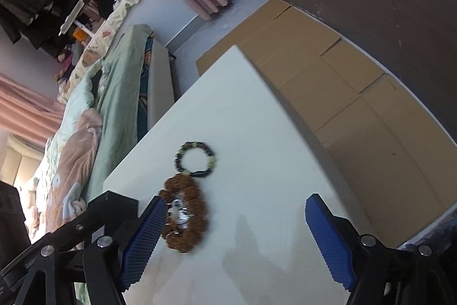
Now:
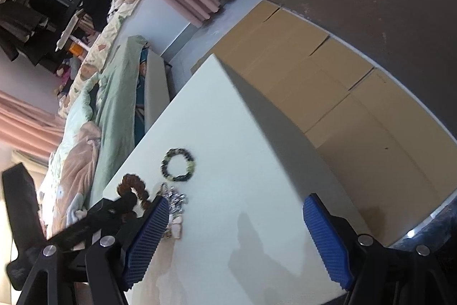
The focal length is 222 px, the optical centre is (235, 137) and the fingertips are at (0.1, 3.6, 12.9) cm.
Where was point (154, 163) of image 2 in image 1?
[167, 157]
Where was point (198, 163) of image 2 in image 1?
[220, 159]
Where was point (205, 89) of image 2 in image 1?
[226, 81]
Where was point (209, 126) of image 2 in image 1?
[233, 120]
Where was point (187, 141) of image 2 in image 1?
[206, 135]
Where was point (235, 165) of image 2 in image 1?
[264, 163]
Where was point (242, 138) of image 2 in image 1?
[273, 134]
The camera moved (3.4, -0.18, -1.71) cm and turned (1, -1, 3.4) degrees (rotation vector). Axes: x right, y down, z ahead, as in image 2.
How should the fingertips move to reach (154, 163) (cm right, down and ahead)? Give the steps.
In image 1: (167, 157)
Lens distortion: too large to triangulate
Depth ~ 35.3 cm
Right of the camera ~ -13.6 cm
Down from the camera ~ 4.4 cm
Offset = (right, down, depth) - fingertips = (-13.6, 4.4, 35.3) - (0.1, 3.6, 12.9) = (-13.7, 0.8, 22.4) cm
Between the fingers? no
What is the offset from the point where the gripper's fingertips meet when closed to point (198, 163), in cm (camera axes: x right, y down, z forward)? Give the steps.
In image 1: (220, 159)
Lens distortion: small
Corrected for the turn = (220, 159) rotated by (-1, 1, -3.4) degrees = (225, 164)
Shift in x = 225 - 198 = 27 px
Pixels from centre = 225 - 235 = -10 px
Depth = (focal length * move right - pixels from centre * move ahead) / shift = (222 * 3.4 - (-10) * (-1.71)) / 27 = (754.8 - 17.1) / 27 = 737.7 / 27 = 27.3 cm
Right of the camera = (x - centre x) * depth / focal length = (198 - 235) * 27.3 / 222 = -4.5 cm
Down from the camera = (y - centre y) * depth / focal length = (163 - 137) * 27.3 / 222 = 3.2 cm
Offset = (right, down, depth) - fingertips = (-4.5, 3.2, 27.3) - (0.1, 3.6, 12.9) = (-4.6, -0.4, 14.4) cm
Between the fingers? no
